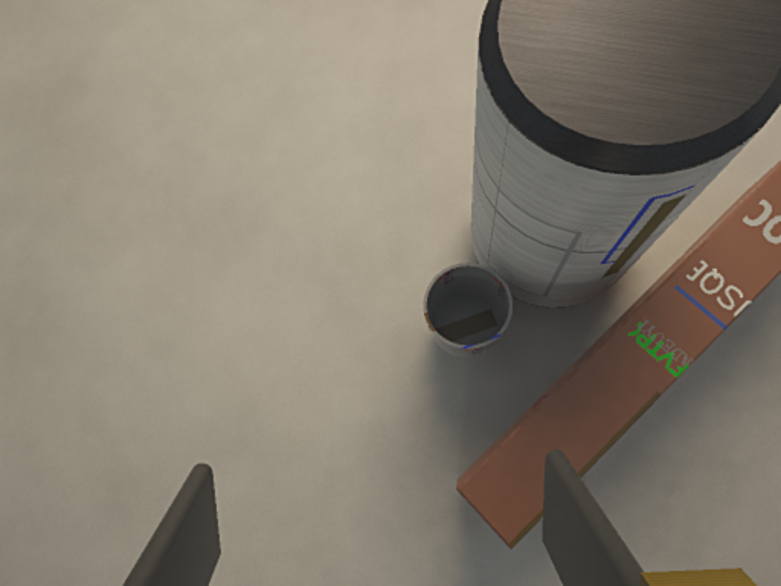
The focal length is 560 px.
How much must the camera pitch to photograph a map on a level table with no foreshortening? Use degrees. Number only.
17
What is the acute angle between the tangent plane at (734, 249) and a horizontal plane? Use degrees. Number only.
0
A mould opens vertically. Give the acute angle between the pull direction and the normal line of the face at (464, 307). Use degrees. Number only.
0
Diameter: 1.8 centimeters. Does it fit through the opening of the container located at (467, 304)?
yep
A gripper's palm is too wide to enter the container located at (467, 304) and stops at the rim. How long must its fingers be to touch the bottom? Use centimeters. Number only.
3.2
